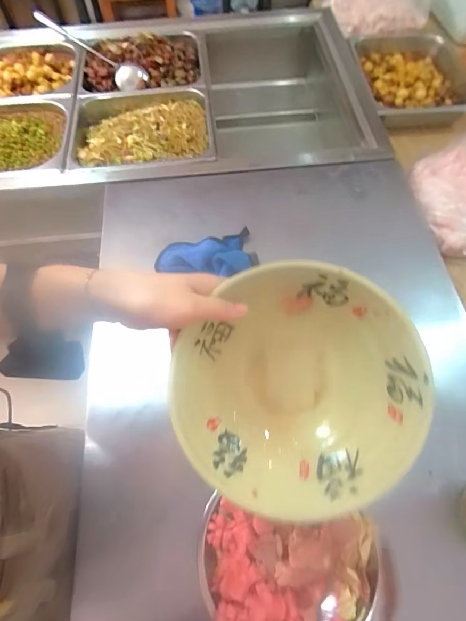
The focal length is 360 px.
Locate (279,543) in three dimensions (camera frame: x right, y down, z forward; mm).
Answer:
(47, 238, 364)

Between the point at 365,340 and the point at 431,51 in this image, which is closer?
the point at 365,340

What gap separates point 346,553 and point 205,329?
0.867ft

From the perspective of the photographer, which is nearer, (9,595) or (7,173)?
(9,595)

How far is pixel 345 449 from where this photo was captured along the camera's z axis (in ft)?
1.16

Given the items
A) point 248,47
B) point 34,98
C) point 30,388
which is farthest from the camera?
point 248,47

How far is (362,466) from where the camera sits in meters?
0.33

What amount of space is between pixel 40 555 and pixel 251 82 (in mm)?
1277

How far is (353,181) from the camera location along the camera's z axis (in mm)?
723

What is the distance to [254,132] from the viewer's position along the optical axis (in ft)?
3.53

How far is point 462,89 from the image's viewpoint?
941mm

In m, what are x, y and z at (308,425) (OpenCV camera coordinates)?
(0.079, 0.120, 0.376)

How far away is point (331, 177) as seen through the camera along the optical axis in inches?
28.69

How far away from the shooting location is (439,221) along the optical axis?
68.4 centimetres

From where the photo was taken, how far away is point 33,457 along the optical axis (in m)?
0.42

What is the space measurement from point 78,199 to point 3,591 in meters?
0.65

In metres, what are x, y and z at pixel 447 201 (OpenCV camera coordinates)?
(0.389, -0.196, 0.670)

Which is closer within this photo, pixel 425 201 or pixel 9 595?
pixel 9 595

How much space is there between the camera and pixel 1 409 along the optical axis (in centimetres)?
55.0

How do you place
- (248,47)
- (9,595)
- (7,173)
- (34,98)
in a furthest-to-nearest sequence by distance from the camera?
(248,47) → (34,98) → (7,173) → (9,595)

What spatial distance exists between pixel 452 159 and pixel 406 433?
0.56 meters

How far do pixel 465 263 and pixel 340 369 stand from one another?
0.50 metres

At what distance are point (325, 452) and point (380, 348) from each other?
0.12 m
